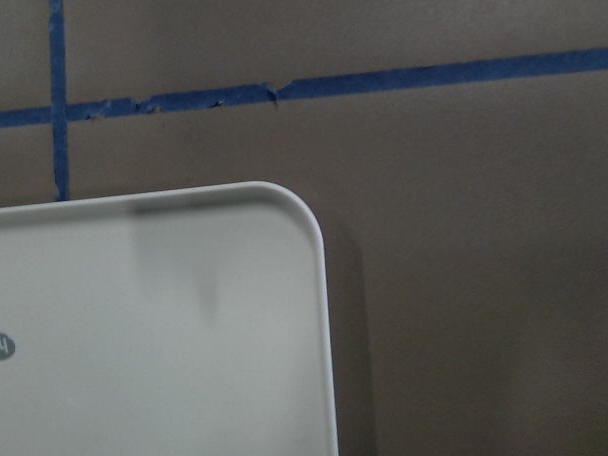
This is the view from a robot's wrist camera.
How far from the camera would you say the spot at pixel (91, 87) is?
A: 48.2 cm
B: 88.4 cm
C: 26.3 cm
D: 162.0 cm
C: 26.3 cm
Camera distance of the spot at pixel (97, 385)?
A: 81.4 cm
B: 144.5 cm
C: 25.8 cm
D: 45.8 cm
C: 25.8 cm
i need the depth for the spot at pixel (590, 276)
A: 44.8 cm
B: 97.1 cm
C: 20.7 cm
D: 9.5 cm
C: 20.7 cm
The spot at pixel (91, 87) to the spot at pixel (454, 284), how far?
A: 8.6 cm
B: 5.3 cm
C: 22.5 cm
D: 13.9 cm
C: 22.5 cm
